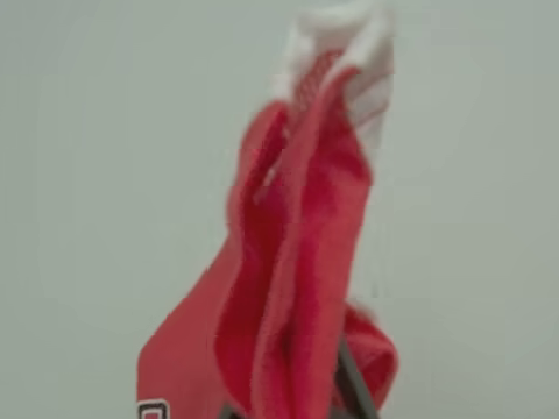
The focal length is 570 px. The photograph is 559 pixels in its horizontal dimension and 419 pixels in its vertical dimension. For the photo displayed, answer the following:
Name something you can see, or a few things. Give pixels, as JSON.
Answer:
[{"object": "red cloth", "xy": [299, 236]}]

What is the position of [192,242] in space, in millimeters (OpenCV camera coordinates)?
(-71, 28, 465)

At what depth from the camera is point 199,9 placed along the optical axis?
1.482ft

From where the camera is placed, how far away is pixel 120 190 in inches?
17.96

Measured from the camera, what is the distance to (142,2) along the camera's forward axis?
449 millimetres

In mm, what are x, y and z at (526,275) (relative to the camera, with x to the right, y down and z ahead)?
(217, 58, 497)

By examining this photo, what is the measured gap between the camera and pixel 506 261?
19.40 inches

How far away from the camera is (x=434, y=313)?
0.49 metres

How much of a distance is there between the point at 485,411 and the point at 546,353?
78 millimetres

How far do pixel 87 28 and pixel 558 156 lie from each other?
0.39 metres

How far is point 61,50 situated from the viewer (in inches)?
17.64

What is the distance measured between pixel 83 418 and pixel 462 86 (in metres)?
0.42

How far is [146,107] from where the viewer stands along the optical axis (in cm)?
45.2

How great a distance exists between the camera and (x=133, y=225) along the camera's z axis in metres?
0.46

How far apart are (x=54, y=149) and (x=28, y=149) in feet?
0.07
